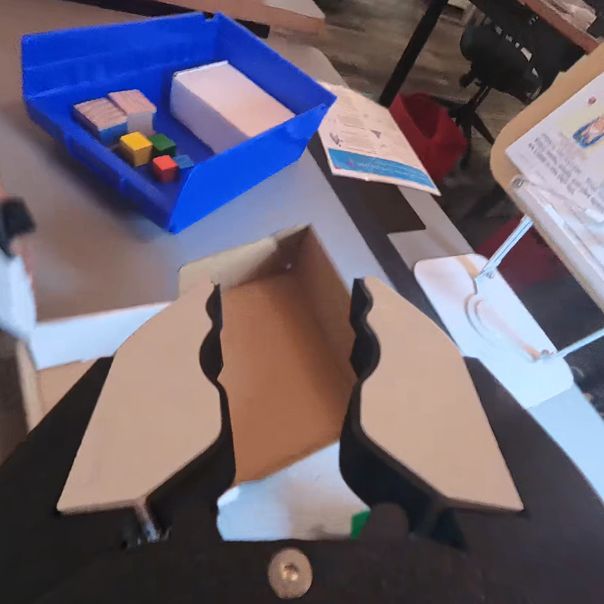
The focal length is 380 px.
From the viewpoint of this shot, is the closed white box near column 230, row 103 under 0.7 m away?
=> Yes.
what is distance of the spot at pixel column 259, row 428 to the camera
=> 0.26 m.
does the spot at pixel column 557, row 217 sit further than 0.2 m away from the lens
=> Yes.
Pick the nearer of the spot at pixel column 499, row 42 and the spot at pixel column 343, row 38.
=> The spot at pixel column 499, row 42.
